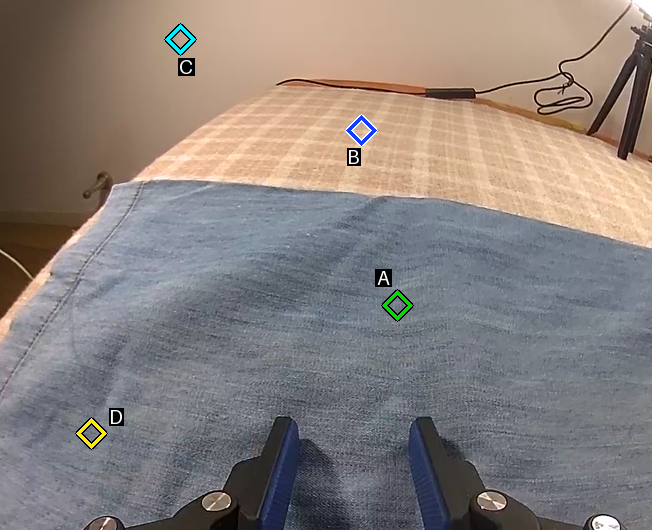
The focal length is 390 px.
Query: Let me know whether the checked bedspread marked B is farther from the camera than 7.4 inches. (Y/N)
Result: Y
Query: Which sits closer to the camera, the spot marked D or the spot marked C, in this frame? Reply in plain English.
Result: The spot marked D.
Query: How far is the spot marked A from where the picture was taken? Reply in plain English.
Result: The camera is 6.4 inches from the spot marked A.
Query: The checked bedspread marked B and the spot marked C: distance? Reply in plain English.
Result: It comes to 17.3 inches.
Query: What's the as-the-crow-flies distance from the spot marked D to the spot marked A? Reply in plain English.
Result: I get 5.3 inches.
